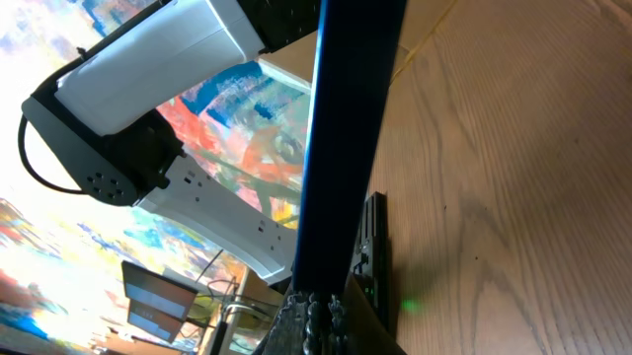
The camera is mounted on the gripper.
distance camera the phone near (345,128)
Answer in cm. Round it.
5 centimetres
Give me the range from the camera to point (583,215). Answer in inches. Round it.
10 inches
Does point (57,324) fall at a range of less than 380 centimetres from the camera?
yes
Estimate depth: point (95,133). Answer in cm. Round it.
27 centimetres
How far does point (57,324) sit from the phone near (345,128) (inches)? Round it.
135 inches
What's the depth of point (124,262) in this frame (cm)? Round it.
149 centimetres
